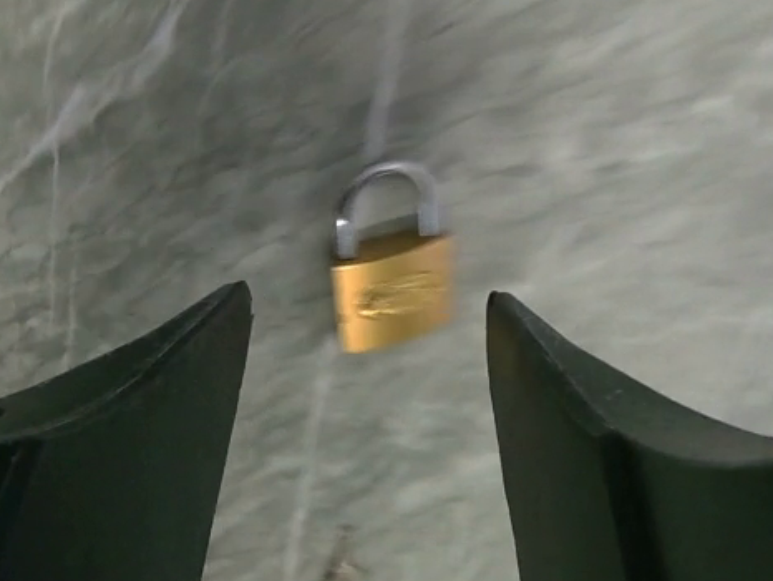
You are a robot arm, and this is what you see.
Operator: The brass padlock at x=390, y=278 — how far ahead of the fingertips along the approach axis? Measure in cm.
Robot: 2.8 centimeters
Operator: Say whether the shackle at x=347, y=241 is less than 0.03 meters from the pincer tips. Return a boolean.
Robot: false
